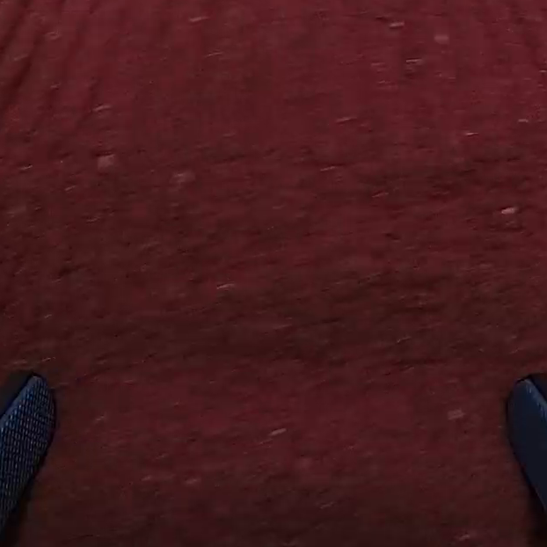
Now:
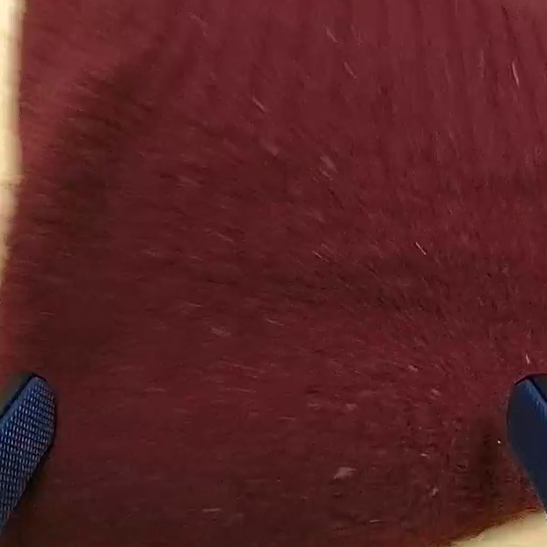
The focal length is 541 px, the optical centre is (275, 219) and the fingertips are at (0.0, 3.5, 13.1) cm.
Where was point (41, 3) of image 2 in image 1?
out of view
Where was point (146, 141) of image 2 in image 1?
out of view
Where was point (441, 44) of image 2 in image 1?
[340, 13]
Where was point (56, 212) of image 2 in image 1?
out of view
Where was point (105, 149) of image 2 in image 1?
out of view
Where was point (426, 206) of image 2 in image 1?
[303, 223]
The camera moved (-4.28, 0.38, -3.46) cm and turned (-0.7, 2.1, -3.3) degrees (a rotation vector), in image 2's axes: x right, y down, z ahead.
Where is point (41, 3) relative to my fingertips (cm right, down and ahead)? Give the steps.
Match in image 1: out of view, so can't triangulate
Estimated depth ≈ 17.2 cm
Right of the camera ≈ -8.5 cm
Down from the camera ≈ -7.8 cm
From the fingertips = (right, down, depth) - fingertips = (-8.5, -7.8, 17.2) - (0.0, 3.5, 13.1) = (-8.5, -11.3, 4.1) cm
Between the fingers? no
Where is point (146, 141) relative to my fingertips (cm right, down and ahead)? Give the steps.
Match in image 1: out of view, so can't triangulate
Estimated depth ≈ 15.3 cm
Right of the camera ≈ -3.8 cm
Down from the camera ≈ -2.3 cm
From the fingertips = (right, down, depth) - fingertips = (-3.8, -2.3, 15.3) - (0.0, 3.5, 13.1) = (-3.8, -5.8, 2.2) cm
Between the fingers? no
